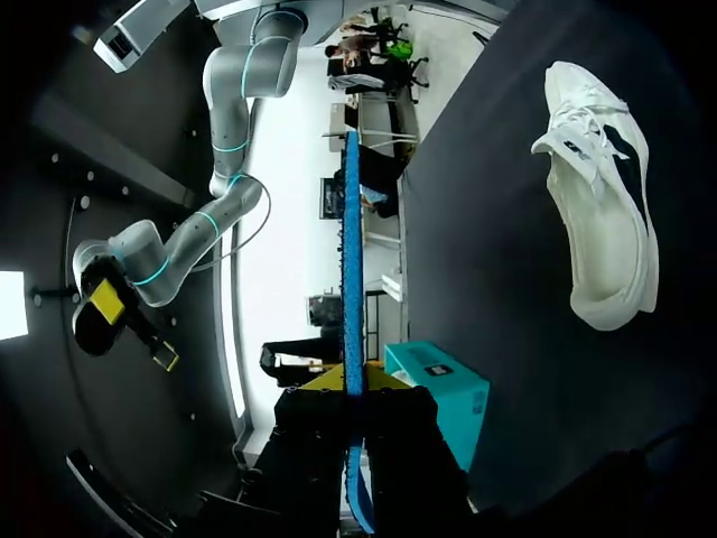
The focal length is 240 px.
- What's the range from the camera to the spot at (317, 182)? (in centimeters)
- 322 cm
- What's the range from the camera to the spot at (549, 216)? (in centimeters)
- 24 cm
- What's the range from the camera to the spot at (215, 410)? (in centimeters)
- 272 cm
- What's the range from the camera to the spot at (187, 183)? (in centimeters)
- 267 cm
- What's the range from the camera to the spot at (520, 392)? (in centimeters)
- 28 cm
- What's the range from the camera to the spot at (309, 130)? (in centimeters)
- 321 cm
